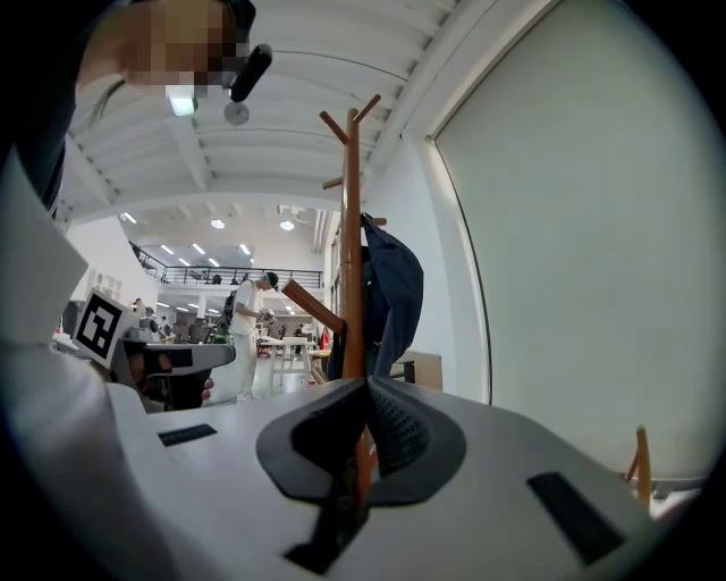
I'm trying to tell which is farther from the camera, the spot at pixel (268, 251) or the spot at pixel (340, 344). Between the spot at pixel (340, 344) and the spot at pixel (268, 251), the one that lies farther from the camera is the spot at pixel (268, 251).
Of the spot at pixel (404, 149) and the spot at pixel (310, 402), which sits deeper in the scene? Seen from the camera, of the spot at pixel (404, 149) and the spot at pixel (310, 402) the further one is the spot at pixel (404, 149).
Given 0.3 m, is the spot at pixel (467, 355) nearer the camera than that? Nope.
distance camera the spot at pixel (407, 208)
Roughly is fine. The camera's distance to the spot at pixel (407, 208) comes out to 1.15 m.
